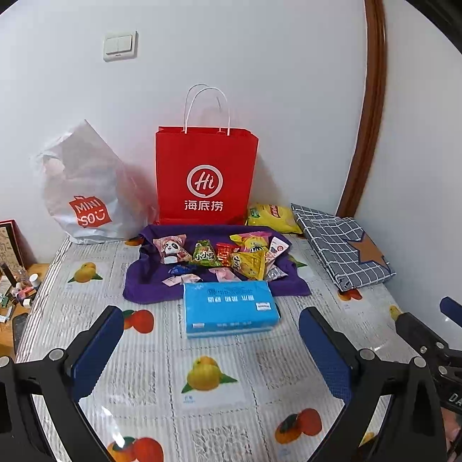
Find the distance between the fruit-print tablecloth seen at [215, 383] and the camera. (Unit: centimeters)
~29.3 cm
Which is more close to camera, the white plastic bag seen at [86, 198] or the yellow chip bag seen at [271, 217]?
the white plastic bag
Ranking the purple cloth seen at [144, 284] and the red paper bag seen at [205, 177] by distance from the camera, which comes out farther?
the red paper bag
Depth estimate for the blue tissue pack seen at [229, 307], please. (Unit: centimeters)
~34.6 cm
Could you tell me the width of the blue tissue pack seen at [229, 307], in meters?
~0.093 m
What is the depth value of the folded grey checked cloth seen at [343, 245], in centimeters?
~58.5 cm
